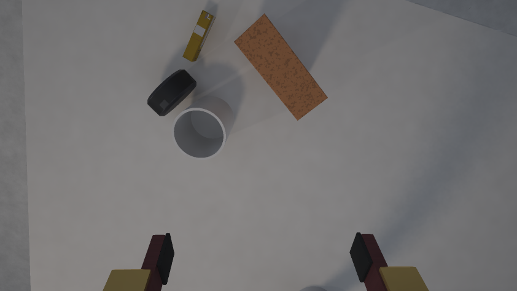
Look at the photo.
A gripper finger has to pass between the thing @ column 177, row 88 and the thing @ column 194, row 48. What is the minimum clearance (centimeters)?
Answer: 1.7 cm
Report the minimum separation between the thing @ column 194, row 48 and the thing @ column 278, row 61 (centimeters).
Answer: 6.8 cm
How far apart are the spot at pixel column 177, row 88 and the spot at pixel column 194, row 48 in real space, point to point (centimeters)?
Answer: 7.7 cm
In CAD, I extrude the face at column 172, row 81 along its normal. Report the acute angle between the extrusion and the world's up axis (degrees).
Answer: 40°
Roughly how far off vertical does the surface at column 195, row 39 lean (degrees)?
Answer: 90°
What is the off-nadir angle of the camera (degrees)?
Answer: 22°
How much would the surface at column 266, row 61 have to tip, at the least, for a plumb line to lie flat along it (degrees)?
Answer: 90°
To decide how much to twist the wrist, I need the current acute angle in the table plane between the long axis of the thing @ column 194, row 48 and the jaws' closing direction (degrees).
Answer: 62°
